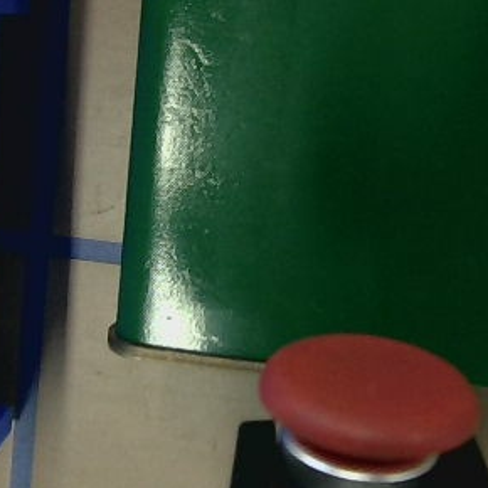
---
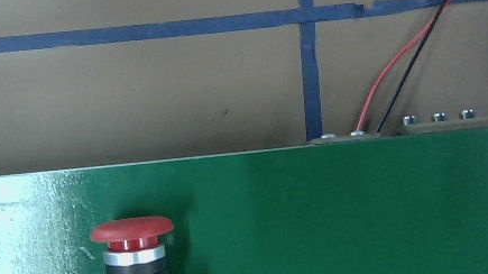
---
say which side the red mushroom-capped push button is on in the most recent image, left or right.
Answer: left
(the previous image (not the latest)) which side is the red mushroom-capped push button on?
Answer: right
